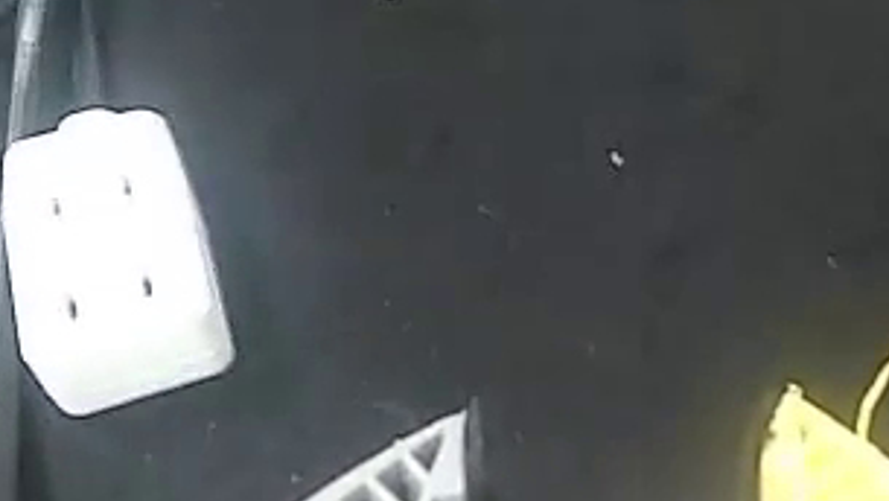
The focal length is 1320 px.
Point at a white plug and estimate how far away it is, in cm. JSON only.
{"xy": [120, 316], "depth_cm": 22.4}
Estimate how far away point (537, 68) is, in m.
0.28
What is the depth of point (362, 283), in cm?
24.7
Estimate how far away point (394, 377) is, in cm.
23.6
